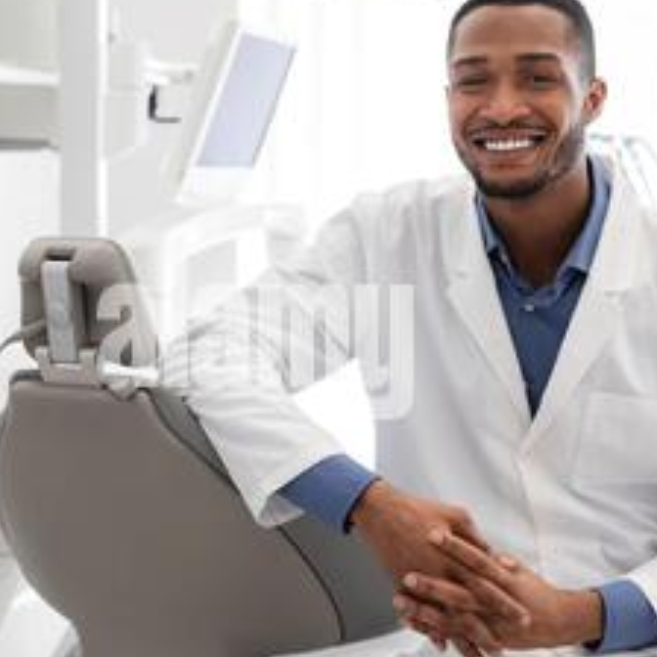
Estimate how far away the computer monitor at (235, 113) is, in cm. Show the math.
Edges: (256, 32), (199, 206)
Physical span ≈ 23.1 cm
Span in the image = √((256 − 199)² + (206 − 32)²) = 183 px
Focal length ≈ 1520 px
Depth = focal length × physical span ÷ span in the image = 1520 × 23.1 ÷ 183 = 191.9 cm
